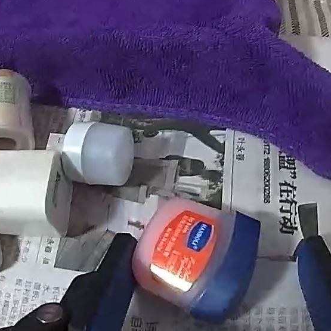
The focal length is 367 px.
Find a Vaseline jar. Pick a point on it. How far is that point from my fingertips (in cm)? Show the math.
Where the fingertips would meet: pixel (222, 249), depth ≈ 12.9 cm
Vaseline jar: pixel (196, 260), depth ≈ 10.2 cm
Ahead = object depth - fingertip depth = 10.2 - 12.9 = -2.7 cm
Right of the fingertips ≈ -0.8 cm
Down from the fingertips ≈ -0.4 cm
Total distance = sqrt(ahead^2 + right^2 + down^2) = sqrt((-2.7)^2 + (-0.8)^2 + (-0.4)^2) = 2.8 cm
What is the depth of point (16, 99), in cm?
13.2
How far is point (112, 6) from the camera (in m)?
0.191
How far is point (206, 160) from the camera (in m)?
0.144
